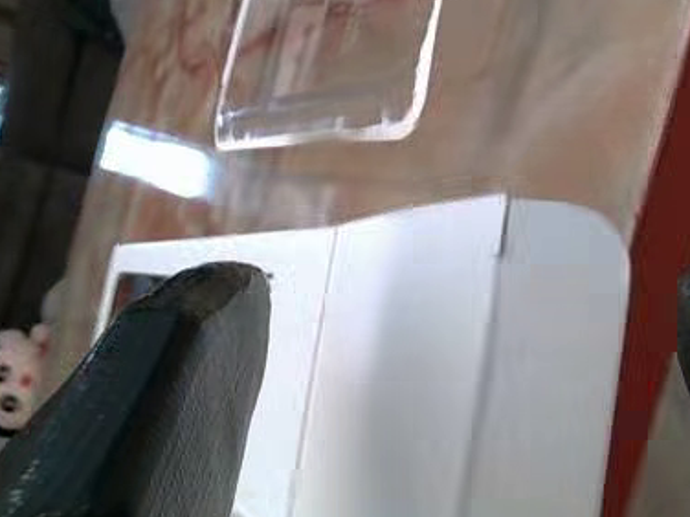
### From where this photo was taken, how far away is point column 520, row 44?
163 millimeters

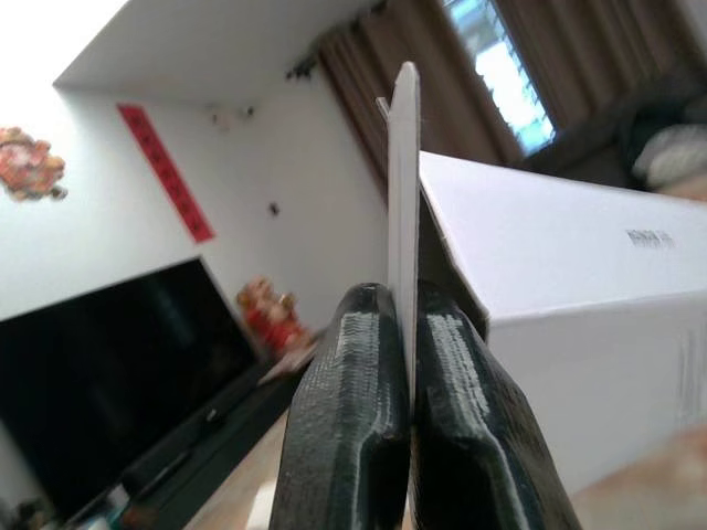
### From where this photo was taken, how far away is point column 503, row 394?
62 millimeters

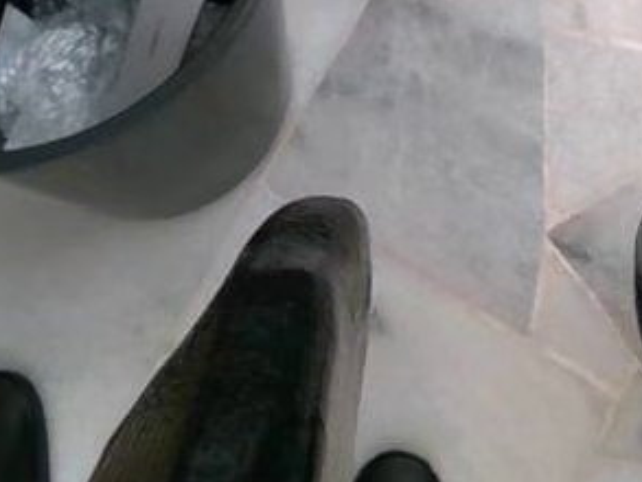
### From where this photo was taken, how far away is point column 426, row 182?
677 millimeters

